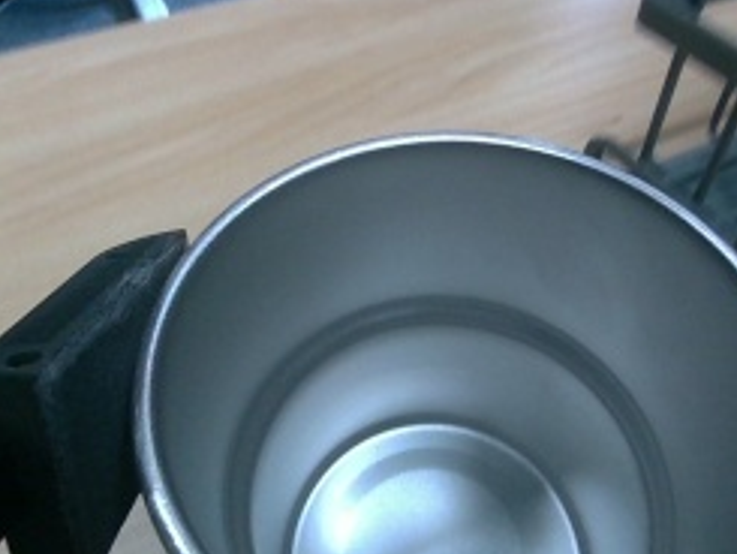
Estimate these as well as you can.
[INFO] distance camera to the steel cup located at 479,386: 4.5in.
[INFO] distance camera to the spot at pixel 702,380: 3.4in.
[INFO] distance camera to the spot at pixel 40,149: 11.2in.
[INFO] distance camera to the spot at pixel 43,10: 64.4in.
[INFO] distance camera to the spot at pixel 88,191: 10.5in.
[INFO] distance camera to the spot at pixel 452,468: 4.7in.
